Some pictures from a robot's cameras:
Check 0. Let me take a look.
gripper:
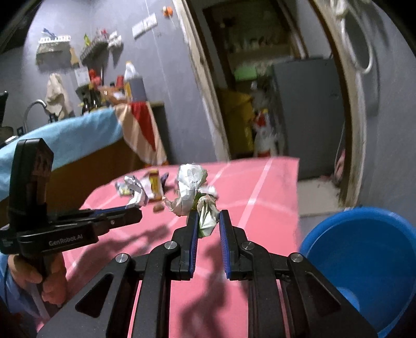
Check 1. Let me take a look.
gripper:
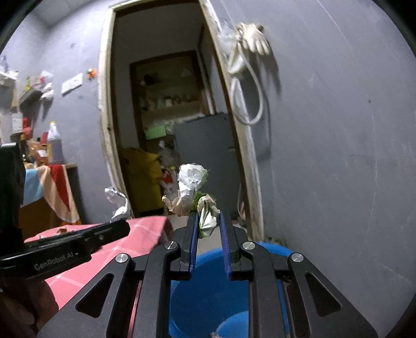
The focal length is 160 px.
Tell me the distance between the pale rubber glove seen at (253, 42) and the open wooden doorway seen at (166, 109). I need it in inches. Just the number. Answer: 64.7
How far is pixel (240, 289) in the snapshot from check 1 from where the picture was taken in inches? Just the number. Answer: 13.6
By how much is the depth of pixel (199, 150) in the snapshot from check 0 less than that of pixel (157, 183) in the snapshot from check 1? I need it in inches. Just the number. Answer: 35.0
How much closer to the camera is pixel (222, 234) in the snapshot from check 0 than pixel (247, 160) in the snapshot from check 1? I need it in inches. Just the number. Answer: 29.5
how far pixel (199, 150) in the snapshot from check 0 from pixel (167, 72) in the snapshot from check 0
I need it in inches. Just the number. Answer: 17.1
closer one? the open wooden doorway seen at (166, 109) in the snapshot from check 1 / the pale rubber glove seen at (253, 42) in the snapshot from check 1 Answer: pale rubber glove
